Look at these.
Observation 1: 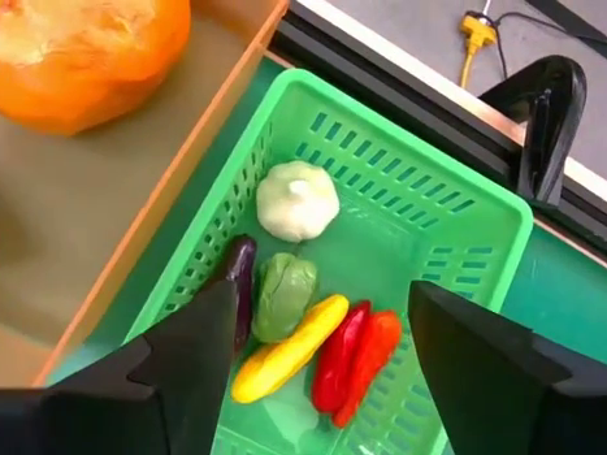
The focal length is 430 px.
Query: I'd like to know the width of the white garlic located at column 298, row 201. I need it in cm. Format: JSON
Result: {"value_cm": 3.6}
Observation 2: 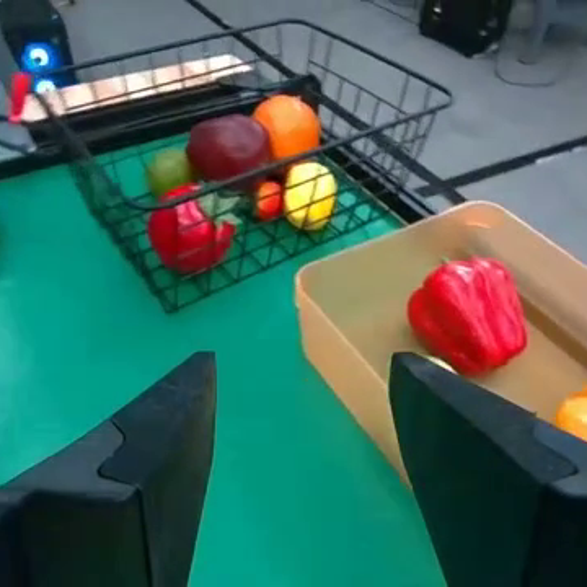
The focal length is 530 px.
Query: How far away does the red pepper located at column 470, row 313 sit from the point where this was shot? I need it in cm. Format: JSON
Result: {"value_cm": 34.2}
